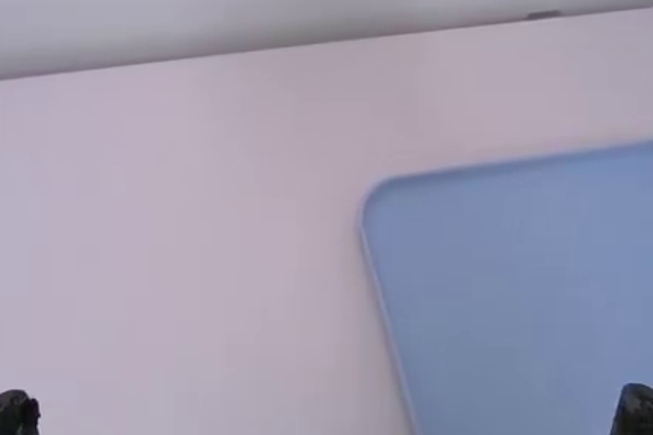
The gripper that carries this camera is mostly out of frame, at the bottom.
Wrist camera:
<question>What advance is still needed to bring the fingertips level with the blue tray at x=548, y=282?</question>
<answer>24.9 centimeters.</answer>
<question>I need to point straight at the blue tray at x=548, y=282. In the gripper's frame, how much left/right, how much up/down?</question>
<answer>Right by 14.2 centimeters / down by 13.6 centimeters.</answer>
